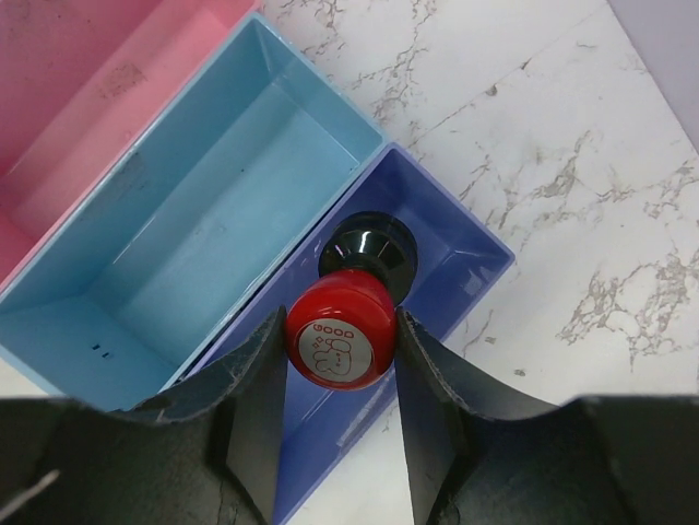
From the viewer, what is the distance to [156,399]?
78 millimetres

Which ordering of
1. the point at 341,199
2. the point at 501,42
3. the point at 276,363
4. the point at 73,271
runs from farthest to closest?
1. the point at 501,42
2. the point at 73,271
3. the point at 341,199
4. the point at 276,363

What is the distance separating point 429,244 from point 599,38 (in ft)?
0.532

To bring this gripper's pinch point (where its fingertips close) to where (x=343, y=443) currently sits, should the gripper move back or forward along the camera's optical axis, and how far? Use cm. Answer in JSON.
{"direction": "forward", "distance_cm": 3.7}

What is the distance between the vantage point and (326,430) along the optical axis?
0.212 meters

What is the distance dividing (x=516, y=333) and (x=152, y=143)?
22.3cm

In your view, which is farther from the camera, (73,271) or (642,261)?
(642,261)

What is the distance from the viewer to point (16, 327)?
0.175 m

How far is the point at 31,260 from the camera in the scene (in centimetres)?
16.7

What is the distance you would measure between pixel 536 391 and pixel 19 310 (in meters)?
0.279

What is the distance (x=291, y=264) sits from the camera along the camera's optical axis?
0.173 m

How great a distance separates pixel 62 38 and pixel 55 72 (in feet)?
0.056

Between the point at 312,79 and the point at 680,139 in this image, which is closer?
the point at 312,79

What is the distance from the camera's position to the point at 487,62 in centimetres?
25.0

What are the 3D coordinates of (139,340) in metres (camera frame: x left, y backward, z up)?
(0.117, -0.238, -0.043)

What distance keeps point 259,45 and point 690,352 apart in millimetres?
314

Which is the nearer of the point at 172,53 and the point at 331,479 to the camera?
the point at 172,53

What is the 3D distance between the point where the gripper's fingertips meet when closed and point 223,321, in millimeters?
55

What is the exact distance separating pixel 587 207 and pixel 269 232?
193mm

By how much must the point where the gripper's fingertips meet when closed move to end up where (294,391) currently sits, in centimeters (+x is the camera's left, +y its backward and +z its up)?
(2.9, -9.9, -5.3)

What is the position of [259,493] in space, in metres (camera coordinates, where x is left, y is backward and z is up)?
(0.018, -0.087, -0.047)

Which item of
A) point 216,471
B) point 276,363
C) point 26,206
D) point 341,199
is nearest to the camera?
point 216,471

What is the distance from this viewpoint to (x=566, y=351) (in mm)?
265

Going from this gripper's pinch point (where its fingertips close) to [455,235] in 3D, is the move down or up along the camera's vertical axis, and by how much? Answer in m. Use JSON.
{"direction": "up", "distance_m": 0.035}

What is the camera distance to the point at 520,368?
0.263 metres

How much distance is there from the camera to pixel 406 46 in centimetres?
24.6

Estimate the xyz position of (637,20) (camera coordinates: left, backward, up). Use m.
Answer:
(-0.170, -0.248, 0.142)
